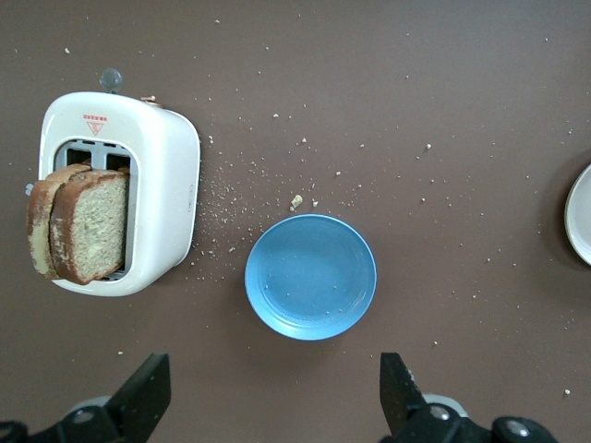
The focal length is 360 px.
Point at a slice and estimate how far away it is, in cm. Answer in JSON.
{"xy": [89, 214], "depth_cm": 33.3}
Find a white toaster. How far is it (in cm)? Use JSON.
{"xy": [117, 131], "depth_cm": 36.7}
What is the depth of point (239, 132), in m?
0.525
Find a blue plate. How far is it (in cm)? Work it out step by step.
Pixel: (310, 279)
Edge pixels: (246, 277), (376, 277)
Size in pixels = 376 − 246 = 130 px
Real size ≈ 19.7 cm
Depth = focal length × real size / size in pixels = 360 × 19.7 / 130 = 54.6 cm
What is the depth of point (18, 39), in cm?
49.8
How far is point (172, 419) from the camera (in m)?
0.606
